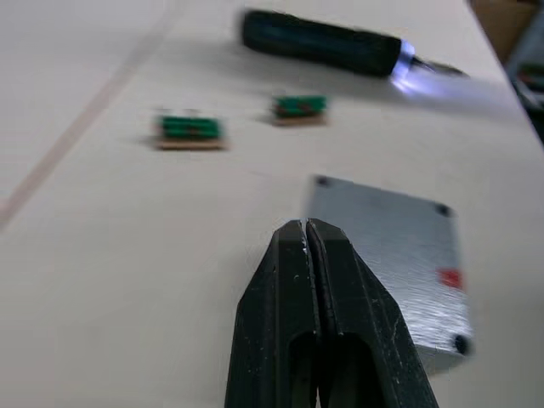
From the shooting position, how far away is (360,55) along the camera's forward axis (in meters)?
0.321

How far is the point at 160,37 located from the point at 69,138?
17.2cm

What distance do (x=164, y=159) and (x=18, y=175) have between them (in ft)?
0.314

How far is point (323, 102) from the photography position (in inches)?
11.09

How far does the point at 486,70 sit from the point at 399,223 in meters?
0.334

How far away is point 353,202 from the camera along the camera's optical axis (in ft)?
0.547

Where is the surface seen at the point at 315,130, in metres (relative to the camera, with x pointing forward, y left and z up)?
(0.280, -0.035, 0.061)

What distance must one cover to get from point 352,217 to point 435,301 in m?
0.051

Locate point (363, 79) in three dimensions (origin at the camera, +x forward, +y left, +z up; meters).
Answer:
(0.341, -0.092, 0.127)

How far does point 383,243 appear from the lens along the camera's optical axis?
154 mm

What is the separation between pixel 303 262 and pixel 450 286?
0.104 metres

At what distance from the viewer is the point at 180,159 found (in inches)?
9.62

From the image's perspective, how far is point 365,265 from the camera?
72 mm

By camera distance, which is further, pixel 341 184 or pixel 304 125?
pixel 304 125

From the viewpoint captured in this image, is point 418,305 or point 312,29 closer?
point 418,305

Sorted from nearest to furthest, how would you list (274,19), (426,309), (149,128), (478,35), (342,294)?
(342,294)
(426,309)
(149,128)
(274,19)
(478,35)

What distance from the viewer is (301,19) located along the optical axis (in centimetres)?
32.2

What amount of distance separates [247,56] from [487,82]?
26.5 centimetres

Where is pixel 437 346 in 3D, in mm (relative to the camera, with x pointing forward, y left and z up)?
(127, -63, -55)

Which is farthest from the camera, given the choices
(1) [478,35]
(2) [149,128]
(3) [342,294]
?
(1) [478,35]

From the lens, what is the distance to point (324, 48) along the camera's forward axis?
1.057ft

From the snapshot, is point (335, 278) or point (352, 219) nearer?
point (335, 278)

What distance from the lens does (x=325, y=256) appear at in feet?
0.238
